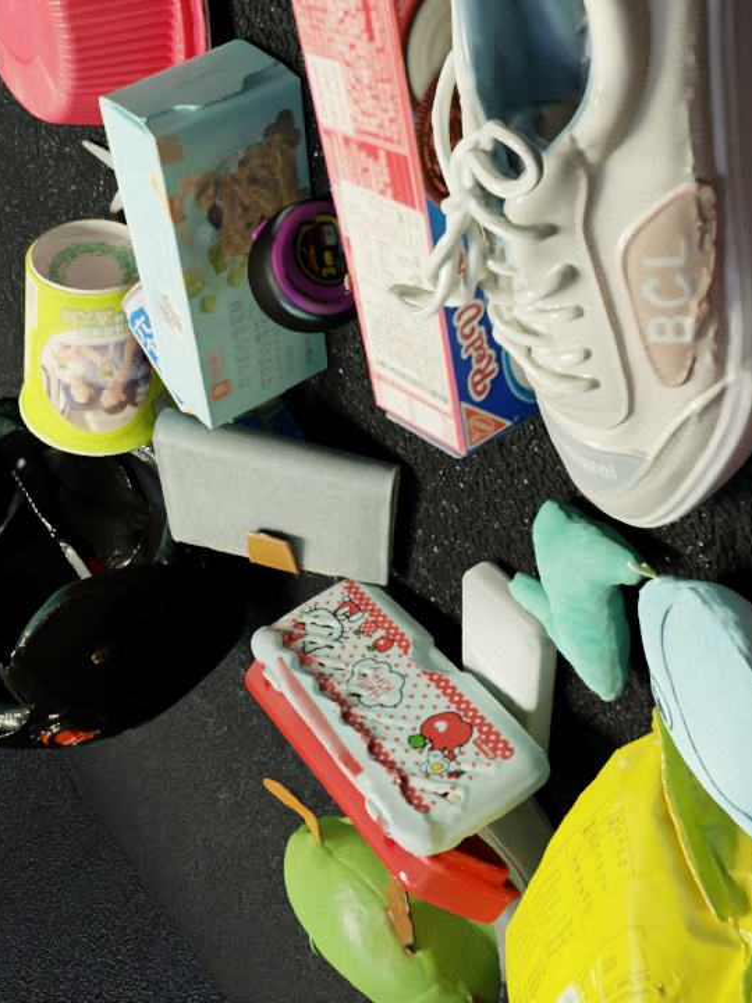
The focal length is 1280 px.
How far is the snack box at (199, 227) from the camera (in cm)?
60.6
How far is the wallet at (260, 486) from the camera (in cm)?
69.0
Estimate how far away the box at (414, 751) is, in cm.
66.1
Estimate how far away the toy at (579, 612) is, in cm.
53.0
